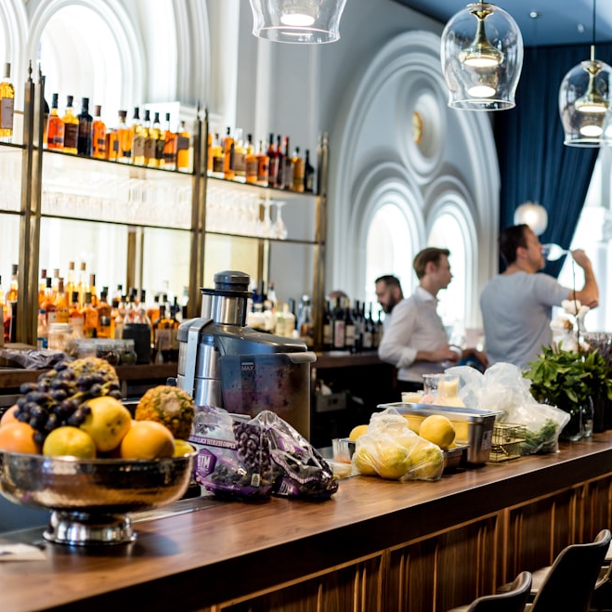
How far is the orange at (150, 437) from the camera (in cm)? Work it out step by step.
Edges: (120, 445), (175, 444)
Physical span: about 9.7 cm
Span in the image = sqrt((175 - 120)^2 + (445 - 444)^2) = 55 px
Focal length: about 1060 px
Distance from the camera = focal length * physical span / span in the image = 1060 * 9.7 / 55 = 186.9 cm
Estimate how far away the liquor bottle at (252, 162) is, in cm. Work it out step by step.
Edges: (251, 134), (251, 183)
Physical span: about 28.0 cm
Span in the image = 183 - 134 = 49 px
Distance from the camera = focal length * physical span / span in the image = 1060 * 28.0 / 49 = 605.7 cm
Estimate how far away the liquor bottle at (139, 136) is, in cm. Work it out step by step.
Edges: (138, 107), (139, 165)
Physical span: about 28.8 cm
Span in the image = sqrt((139 - 138)^2 + (165 - 107)^2) = 58 px
Distance from the camera = focal length * physical span / span in the image = 1060 * 28.8 / 58 = 526.3 cm
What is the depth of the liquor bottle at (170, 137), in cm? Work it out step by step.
Edges: (169, 113), (169, 168)
Physical span: about 28.1 cm
Span in the image = 168 - 113 = 55 px
Distance from the camera = focal length * physical span / span in the image = 1060 * 28.1 / 55 = 541.6 cm
